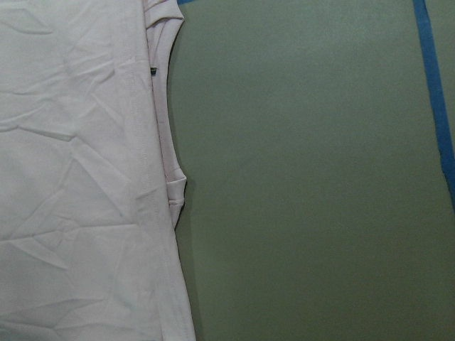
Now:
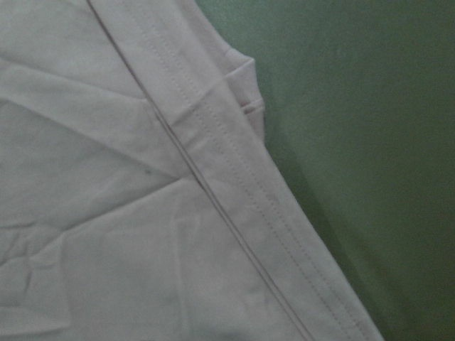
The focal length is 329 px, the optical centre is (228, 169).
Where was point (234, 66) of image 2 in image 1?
[176, 178]
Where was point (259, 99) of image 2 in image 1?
[181, 199]
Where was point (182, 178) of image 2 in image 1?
[134, 224]
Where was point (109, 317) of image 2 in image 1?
[85, 272]
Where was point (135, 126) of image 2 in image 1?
[122, 191]
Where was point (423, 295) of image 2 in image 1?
[221, 330]
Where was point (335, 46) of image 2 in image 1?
[228, 185]
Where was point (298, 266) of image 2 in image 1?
[168, 287]
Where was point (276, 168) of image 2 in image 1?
[176, 237]
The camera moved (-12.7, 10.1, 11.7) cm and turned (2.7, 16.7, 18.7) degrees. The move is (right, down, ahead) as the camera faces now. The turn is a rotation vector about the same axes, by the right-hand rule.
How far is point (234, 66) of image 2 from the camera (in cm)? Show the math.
Same point in image 1: (176, 178)
Lens distortion: small
With the camera's turn undone = (176, 178) rotated by (-2.7, -16.7, -18.7) degrees = (80, 229)
Parallax in y = 229 - 66 = 163 px
Pixels from centre = 229 - 169 = 60 px
Depth = (focal length * move down - pixels from centre * move ahead) / parallax = (329 * 10.1 - 60 * 11.7) / 163 = (3322.9 - 702) / 163 = 2620.9 / 163 = 16.1 cm
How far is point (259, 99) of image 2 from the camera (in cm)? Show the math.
Same point in image 1: (181, 199)
Lens distortion: small
With the camera's turn undone = (181, 199) rotated by (-2.7, -16.7, -18.7) degrees = (93, 249)
Parallax in x = 93 - 259 = -166 px
Pixels from centre = 93 - 228 = -135 px
Depth = (focal length * move right - pixels from centre * move ahead) / parallax = (329 * (-12.7) - (-135) * 11.7) / (-166) = (-4178.3 - (-1579.5)) / (-166) = -2598.8 / (-166) = 15.7 cm
